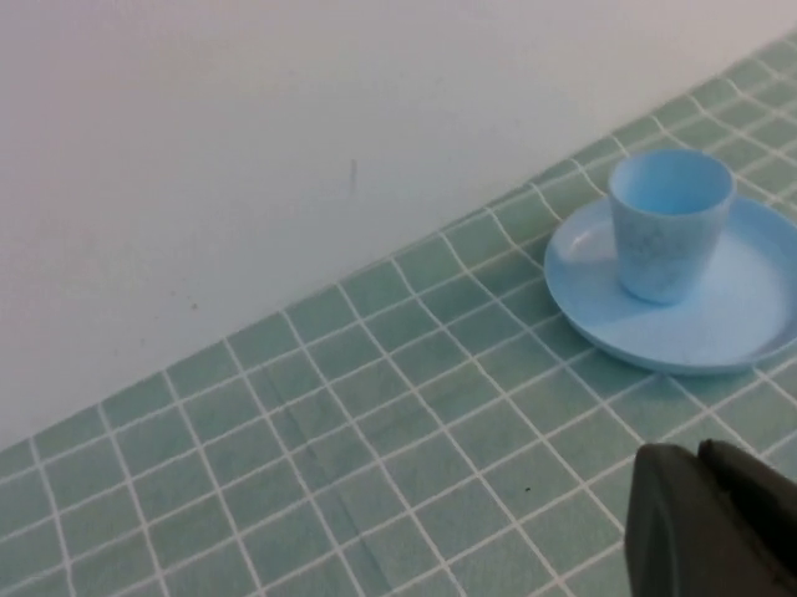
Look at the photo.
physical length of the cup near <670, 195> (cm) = 10.3
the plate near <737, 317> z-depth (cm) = 50.4
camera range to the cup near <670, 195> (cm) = 51.7
